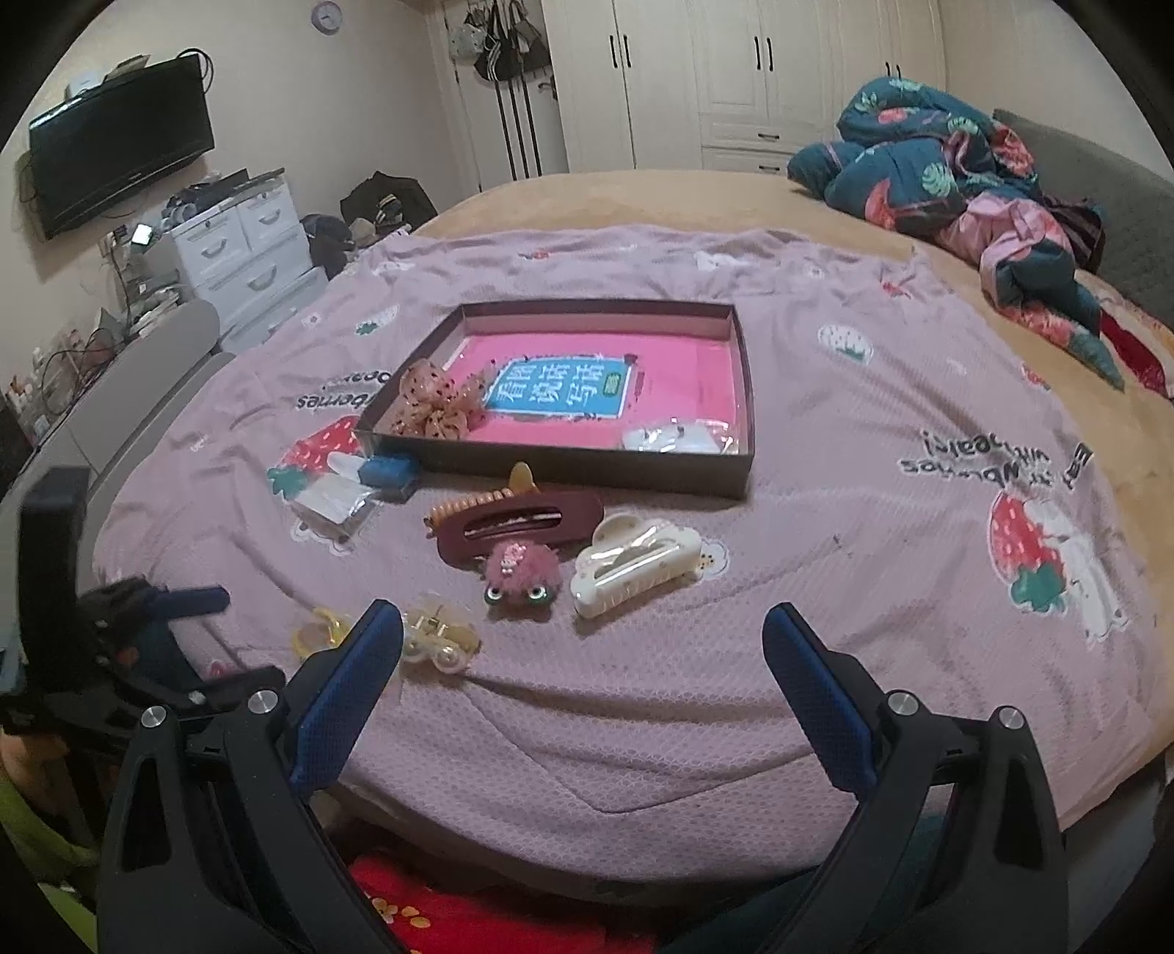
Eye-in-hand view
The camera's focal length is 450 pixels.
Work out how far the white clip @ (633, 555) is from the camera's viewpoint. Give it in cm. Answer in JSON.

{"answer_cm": 23.9}

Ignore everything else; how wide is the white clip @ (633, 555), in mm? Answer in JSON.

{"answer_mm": 45}

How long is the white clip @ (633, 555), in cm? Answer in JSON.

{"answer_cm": 7.1}

